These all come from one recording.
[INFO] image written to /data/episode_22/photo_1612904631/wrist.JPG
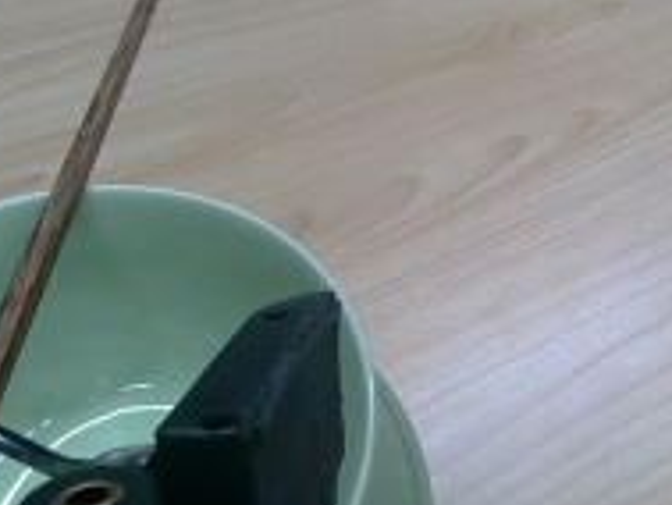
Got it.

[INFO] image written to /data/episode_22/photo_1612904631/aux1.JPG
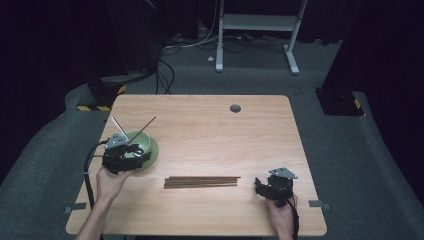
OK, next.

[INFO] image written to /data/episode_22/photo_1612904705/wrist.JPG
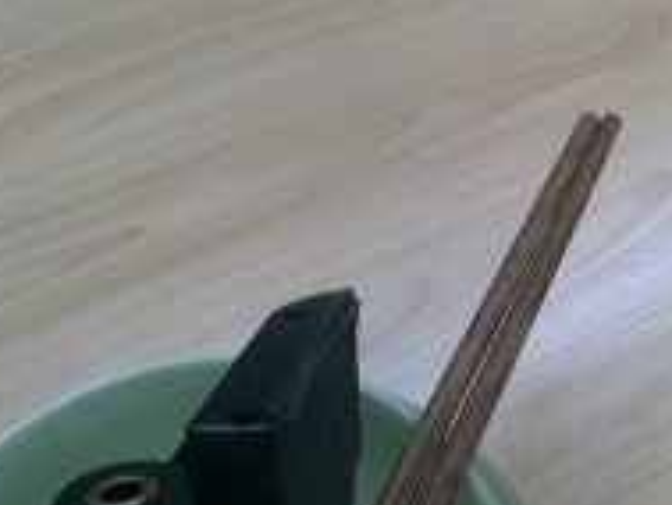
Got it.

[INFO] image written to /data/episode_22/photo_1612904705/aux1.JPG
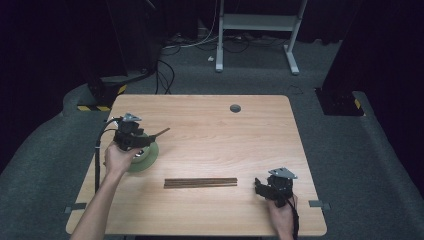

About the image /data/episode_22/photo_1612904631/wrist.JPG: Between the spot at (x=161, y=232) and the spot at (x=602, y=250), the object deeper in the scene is the spot at (x=602, y=250).
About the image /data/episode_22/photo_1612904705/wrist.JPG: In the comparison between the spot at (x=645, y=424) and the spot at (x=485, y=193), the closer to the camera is the spot at (x=645, y=424).
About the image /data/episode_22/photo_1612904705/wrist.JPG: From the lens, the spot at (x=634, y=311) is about 223 millimetres away.
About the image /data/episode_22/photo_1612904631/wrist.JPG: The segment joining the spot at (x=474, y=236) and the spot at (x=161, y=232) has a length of 116 millimetres.
